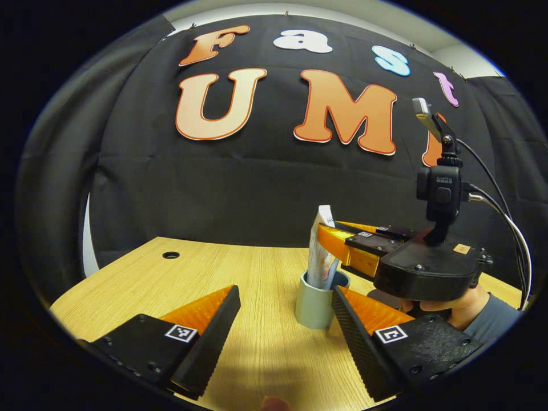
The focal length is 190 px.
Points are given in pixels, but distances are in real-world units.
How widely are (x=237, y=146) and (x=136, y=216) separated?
507 millimetres

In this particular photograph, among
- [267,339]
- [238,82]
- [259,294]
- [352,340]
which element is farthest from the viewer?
[238,82]

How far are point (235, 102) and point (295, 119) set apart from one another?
21.2 centimetres

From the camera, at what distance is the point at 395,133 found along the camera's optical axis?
0.505 metres

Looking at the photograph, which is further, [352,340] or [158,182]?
[158,182]

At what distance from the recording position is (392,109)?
0.492m

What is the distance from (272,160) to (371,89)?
0.505 metres

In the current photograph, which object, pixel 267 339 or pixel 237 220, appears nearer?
pixel 267 339

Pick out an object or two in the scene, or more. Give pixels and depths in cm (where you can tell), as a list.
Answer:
- wooden desktop (241, 273): 43.1 cm
- grey cup (313, 305): 23.8 cm
- toothpaste (314, 257)

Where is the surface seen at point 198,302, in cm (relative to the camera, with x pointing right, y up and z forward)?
(-5.5, -7.8, 10.5)

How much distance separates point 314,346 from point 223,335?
0.213 meters

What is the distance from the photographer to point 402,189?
0.562 metres

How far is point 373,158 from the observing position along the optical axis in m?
0.538

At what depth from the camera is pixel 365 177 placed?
0.555 metres

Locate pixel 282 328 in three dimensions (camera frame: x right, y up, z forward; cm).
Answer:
(1.0, -24.0, 24.7)

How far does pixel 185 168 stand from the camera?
55.7 cm

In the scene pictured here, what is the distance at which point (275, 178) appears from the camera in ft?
1.872

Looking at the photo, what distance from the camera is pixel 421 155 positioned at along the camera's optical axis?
52.3cm
